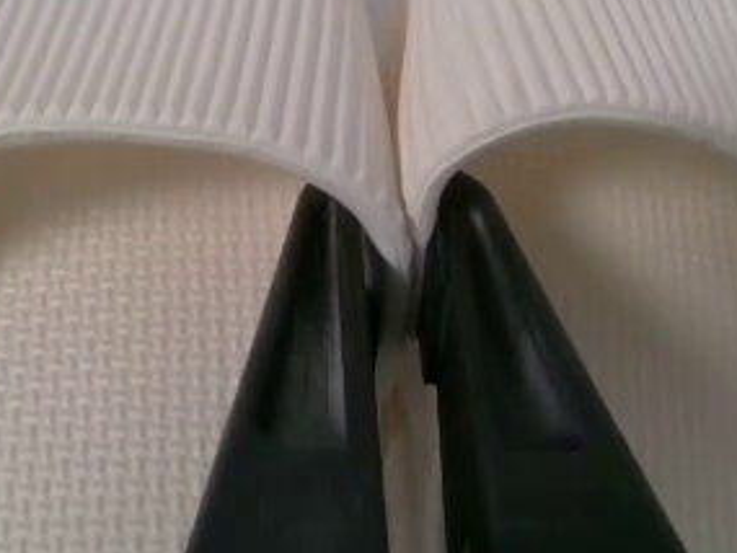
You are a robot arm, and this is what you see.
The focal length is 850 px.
Query: Can you tell how far pixel (9, 401) is from the camera? In cm, please.
Result: 13.7
Query: Range to pixel (642, 205)? In cm, please.
Result: 15.1
Query: Please tell me the depth of pixel (125, 334) as seen from the camera. In cm, please.
Result: 13.3
Query: Would you say pixel (652, 236) sits under 8 cm away from the camera?
Result: Nope.
Query: From where this photo was taken, how far away is pixel (112, 303)? In cm, please.
Result: 13.4
